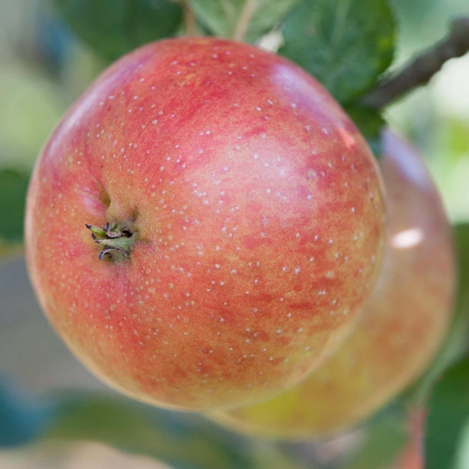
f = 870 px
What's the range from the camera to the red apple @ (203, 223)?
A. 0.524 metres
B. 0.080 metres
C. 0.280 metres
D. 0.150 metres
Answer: D.
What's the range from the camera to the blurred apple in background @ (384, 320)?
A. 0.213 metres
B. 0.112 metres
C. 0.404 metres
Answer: A.
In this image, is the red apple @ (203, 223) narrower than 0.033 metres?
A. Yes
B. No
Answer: B.
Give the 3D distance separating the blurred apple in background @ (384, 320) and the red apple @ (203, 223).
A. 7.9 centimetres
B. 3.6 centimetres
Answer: A.
